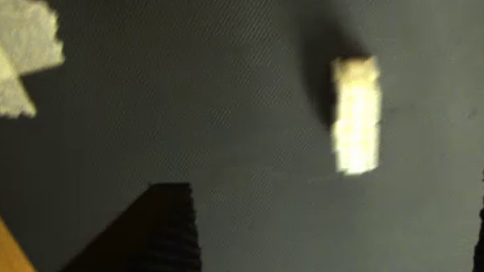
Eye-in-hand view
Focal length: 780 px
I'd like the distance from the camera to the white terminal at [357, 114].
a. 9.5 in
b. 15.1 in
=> a.
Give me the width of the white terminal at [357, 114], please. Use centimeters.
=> 1.4 cm.
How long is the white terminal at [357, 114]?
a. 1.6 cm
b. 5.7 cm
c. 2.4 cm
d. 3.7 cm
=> d.
